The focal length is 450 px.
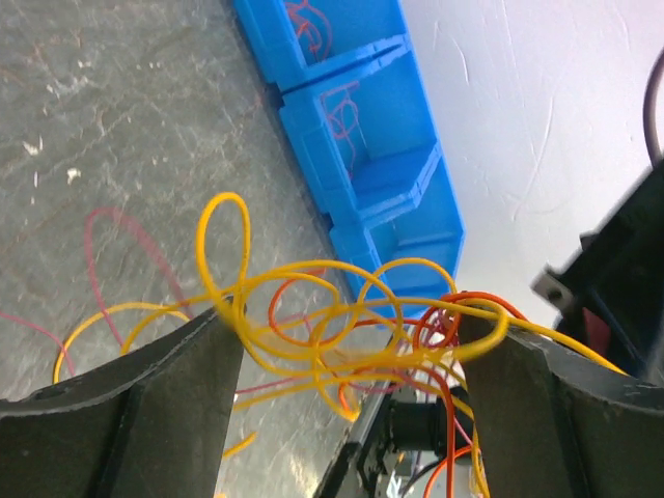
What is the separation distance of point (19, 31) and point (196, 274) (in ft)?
0.61

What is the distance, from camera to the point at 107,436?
68 millimetres

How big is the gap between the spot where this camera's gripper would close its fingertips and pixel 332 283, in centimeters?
39.0

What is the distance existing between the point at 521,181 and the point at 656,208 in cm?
59.1

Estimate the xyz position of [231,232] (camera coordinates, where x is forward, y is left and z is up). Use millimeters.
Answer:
(399, 87, 14)

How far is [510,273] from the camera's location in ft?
2.56

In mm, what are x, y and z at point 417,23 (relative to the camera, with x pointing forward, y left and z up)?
(671, -131, 344)

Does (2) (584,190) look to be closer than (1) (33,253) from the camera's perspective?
No

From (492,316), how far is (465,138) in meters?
0.65

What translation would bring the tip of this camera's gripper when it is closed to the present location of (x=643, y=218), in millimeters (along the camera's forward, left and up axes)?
(12, -112, 31)

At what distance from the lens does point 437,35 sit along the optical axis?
669 mm

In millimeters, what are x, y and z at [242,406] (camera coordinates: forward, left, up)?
(369, 73, -128)

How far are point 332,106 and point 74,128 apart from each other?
0.38 m

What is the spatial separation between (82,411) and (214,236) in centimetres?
32.3

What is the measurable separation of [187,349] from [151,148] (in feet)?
0.90

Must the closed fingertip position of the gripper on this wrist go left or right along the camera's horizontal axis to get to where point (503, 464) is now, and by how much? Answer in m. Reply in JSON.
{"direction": "right", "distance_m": 0.034}

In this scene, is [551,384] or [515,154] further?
[515,154]

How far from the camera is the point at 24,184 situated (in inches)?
10.06

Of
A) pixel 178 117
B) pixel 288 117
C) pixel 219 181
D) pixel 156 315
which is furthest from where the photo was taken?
pixel 288 117

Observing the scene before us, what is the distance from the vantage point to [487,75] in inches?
26.21

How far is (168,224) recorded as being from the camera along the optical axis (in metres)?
0.34

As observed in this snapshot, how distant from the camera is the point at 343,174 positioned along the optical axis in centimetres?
48.8

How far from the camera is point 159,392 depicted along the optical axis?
86mm

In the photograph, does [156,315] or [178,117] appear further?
[178,117]

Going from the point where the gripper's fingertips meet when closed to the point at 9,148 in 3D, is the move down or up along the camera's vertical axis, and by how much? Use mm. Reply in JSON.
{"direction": "up", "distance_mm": 75}

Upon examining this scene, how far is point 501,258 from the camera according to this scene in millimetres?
777

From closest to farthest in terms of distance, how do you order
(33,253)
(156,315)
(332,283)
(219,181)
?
1. (33,253)
2. (156,315)
3. (219,181)
4. (332,283)
